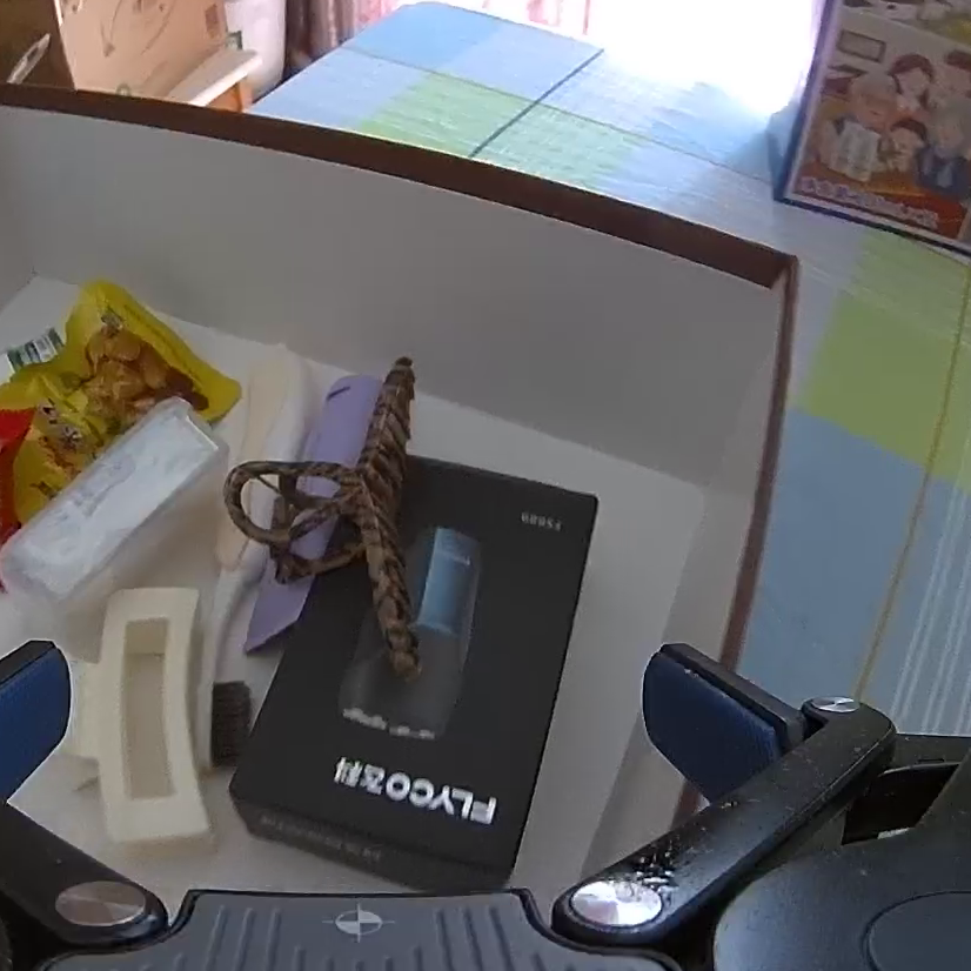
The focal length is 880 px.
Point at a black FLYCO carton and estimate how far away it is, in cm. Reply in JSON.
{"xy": [389, 775], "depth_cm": 21.9}
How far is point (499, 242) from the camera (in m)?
0.29
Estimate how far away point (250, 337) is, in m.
0.38
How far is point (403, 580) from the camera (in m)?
0.25
